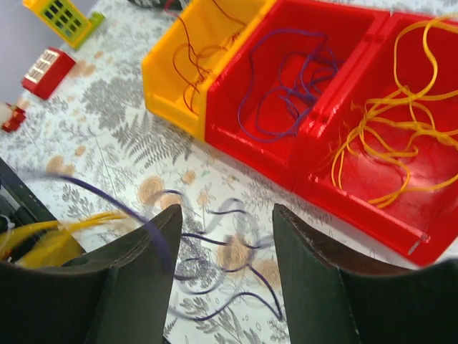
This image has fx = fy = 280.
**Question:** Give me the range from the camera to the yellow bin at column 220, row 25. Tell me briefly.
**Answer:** Depth: 39.8 cm.

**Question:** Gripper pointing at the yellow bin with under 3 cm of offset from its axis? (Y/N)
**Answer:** N.

